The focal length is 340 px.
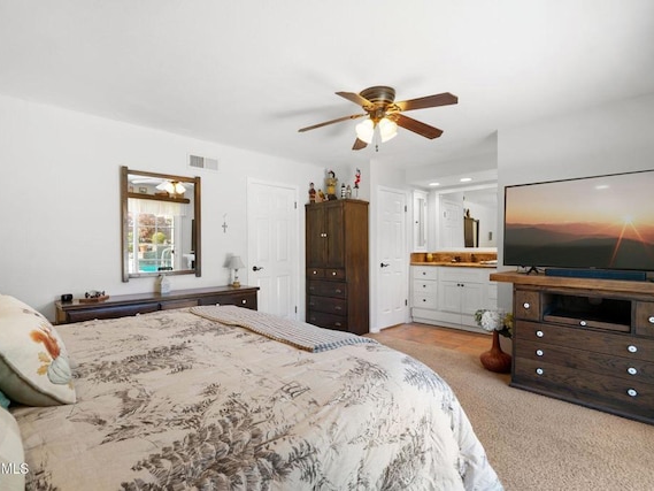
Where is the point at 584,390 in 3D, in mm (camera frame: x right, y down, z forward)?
(1891, 1068, 2601)

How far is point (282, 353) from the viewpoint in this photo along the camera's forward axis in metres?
1.45

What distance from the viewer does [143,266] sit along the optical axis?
134 inches

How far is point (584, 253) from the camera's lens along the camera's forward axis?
2.80m

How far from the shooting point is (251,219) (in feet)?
14.1

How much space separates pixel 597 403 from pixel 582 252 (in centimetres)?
112

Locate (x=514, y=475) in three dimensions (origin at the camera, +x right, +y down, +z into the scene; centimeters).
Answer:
(97, 120, 183)

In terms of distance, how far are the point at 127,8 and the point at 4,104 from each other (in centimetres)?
183

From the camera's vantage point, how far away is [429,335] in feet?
15.5

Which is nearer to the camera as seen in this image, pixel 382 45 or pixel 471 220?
pixel 382 45

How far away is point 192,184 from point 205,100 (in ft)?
3.96

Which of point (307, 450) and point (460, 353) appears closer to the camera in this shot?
point (307, 450)

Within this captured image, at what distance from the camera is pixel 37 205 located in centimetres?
278

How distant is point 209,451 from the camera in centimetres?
79

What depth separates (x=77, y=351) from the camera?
58.1 inches

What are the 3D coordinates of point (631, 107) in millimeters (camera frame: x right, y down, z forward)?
(2490, -1131, 2909)

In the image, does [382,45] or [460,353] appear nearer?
[382,45]

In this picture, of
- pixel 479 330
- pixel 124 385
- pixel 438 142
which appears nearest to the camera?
pixel 124 385

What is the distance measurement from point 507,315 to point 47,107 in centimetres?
454

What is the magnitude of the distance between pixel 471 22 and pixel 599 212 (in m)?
1.85

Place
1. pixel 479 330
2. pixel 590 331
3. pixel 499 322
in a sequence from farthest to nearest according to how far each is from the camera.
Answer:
pixel 479 330 → pixel 499 322 → pixel 590 331

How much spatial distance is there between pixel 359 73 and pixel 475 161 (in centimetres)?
295

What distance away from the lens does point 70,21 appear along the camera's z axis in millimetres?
1789
